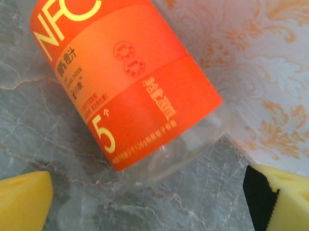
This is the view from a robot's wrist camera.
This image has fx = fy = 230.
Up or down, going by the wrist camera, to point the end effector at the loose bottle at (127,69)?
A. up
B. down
A
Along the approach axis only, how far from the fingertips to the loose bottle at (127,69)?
0.6 cm.
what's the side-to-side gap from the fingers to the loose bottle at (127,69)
0.7 cm to the left.
